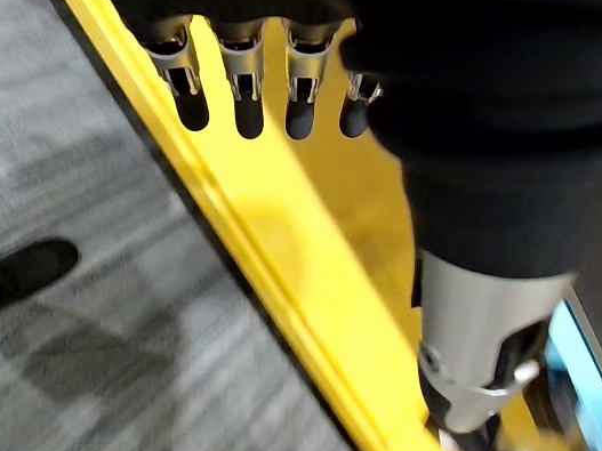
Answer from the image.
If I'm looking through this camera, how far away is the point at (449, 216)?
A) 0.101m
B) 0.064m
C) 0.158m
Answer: B
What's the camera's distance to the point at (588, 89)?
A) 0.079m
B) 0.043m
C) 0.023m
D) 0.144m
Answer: B
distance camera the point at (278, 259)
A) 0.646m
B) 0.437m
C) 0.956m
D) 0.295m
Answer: B
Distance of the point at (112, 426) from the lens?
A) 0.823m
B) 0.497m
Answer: B
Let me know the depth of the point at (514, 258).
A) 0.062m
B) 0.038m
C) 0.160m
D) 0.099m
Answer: A
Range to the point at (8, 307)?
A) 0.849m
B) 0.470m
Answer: B
